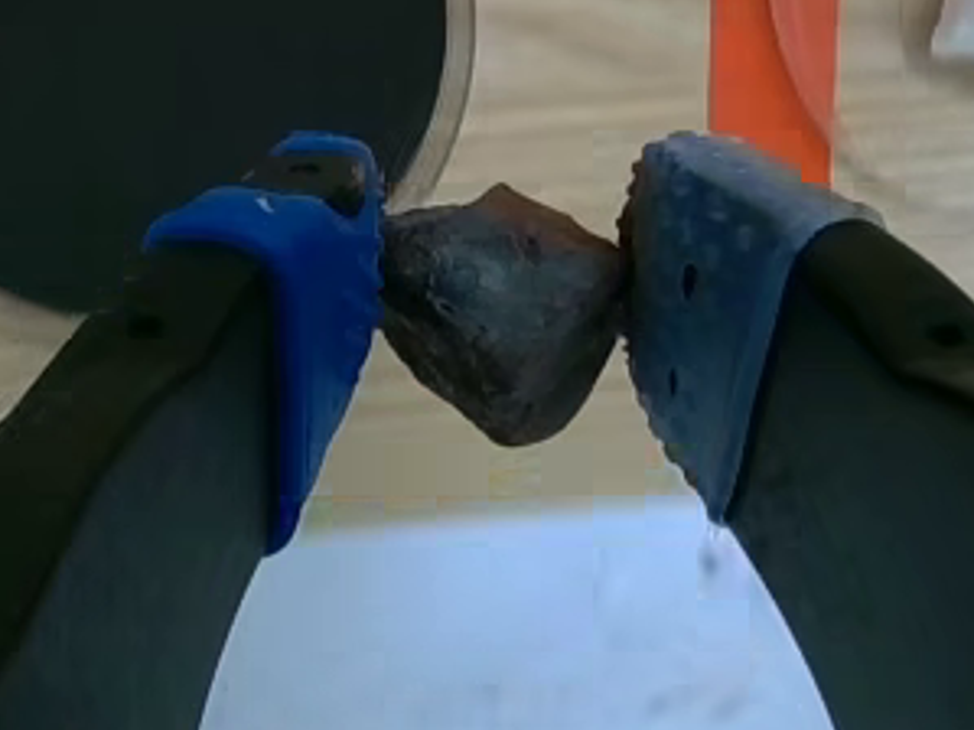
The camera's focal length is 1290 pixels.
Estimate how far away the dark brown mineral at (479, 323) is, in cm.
14.7
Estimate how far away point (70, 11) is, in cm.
17.5
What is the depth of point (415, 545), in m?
0.201
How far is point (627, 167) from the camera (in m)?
0.194
